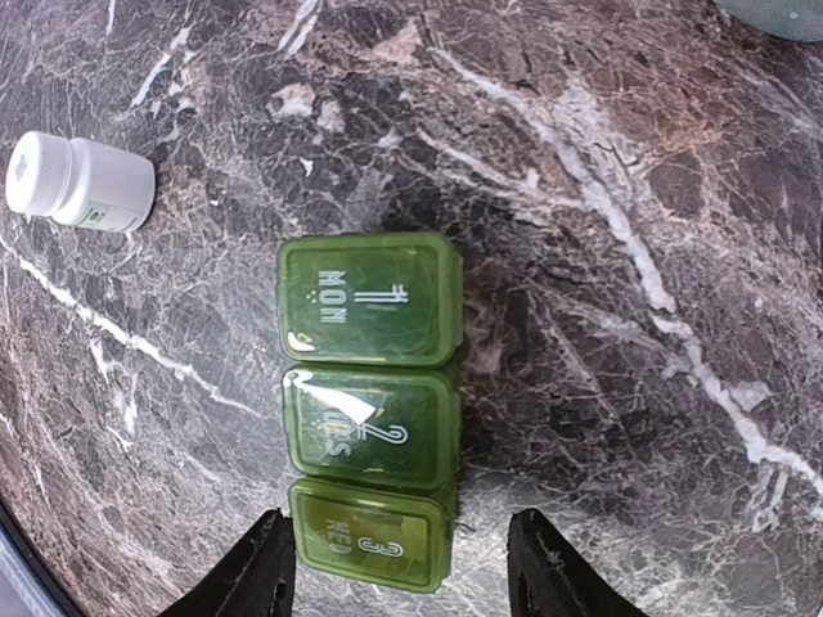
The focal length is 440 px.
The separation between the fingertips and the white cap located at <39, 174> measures 14 cm.
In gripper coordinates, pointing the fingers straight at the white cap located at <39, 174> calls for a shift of 10 cm to the left and 8 cm up.
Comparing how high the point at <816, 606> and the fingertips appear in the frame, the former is lower.
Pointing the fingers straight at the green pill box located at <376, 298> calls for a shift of 1 cm to the left and 5 cm up.
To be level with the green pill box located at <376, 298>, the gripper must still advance 2 cm.
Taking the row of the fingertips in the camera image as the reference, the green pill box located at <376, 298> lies above it.
